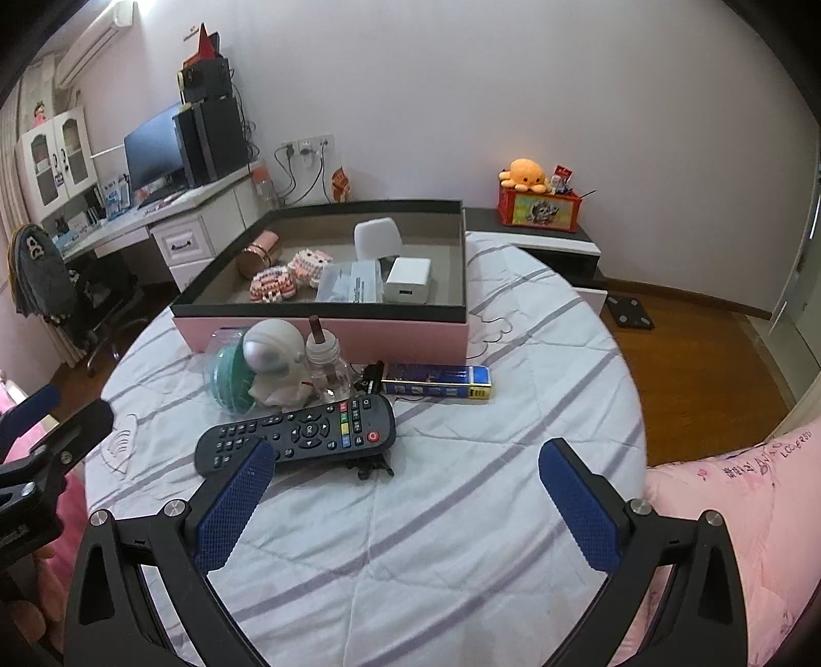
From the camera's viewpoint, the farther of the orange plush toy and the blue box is the orange plush toy.
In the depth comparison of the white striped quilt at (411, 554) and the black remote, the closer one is the white striped quilt.
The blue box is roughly 2.4 centimetres across.
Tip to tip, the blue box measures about 7.9 centimetres.
